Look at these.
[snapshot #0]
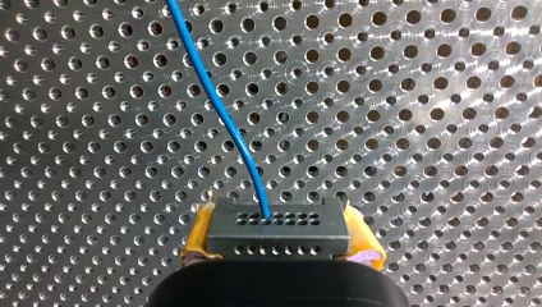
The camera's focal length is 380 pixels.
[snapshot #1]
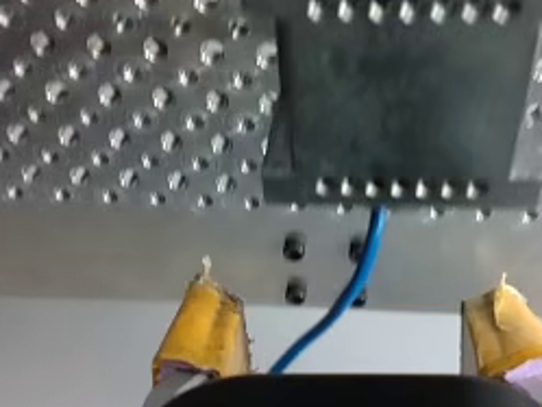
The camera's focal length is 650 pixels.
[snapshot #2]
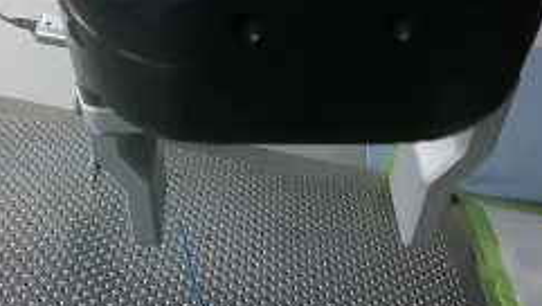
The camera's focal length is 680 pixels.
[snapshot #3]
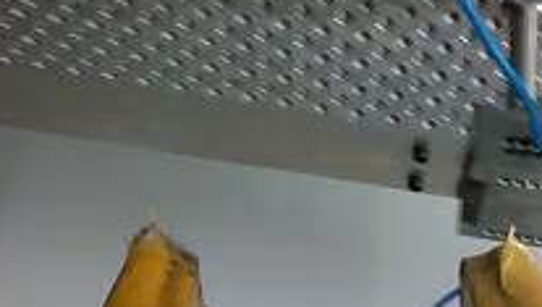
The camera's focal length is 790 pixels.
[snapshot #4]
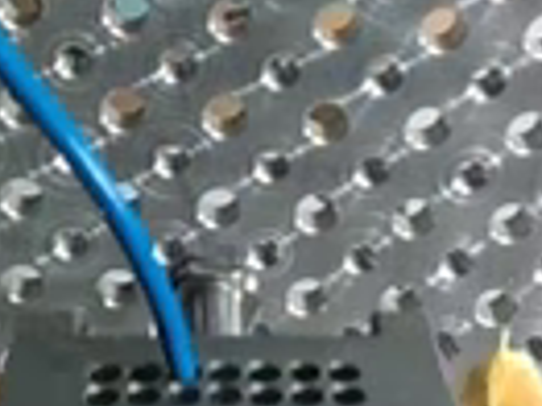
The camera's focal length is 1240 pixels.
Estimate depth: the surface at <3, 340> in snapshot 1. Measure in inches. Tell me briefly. Depth: 14.4 inches.
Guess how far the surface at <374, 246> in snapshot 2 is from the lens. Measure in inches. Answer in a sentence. I'd estimate 37.2 inches.
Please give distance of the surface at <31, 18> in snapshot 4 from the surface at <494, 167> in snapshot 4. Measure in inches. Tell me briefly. About 3.8 inches.
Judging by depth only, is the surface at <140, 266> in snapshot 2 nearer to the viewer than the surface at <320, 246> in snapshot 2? Yes
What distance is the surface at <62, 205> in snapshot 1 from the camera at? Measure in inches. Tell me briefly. About 11.7 inches from the camera.
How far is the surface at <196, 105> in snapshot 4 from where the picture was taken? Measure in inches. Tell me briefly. 9.6 inches, roughly.
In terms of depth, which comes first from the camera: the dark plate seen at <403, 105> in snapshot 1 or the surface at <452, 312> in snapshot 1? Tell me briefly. Looks like the dark plate seen at <403, 105> in snapshot 1.
